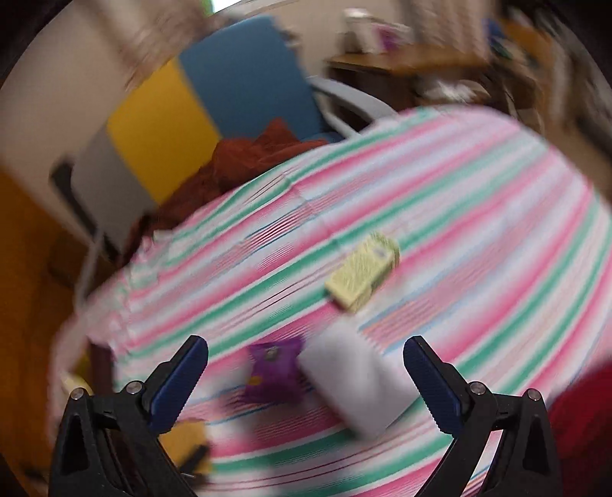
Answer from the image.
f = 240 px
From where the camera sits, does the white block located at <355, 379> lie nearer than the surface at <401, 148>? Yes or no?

yes

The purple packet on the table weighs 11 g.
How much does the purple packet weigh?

11 g

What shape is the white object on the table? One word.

Rectangular

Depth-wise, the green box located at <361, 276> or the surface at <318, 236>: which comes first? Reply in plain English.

In the comparison between the green box located at <361, 276> and the surface at <318, 236>, the closer to the camera is the green box located at <361, 276>.

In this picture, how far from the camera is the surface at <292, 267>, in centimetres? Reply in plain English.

The surface at <292, 267> lies at roughly 26.1 cm from the camera.

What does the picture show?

A two-fingered gripper reaches over a striped tablecloth with a few small items on it, with a chair behind the table.

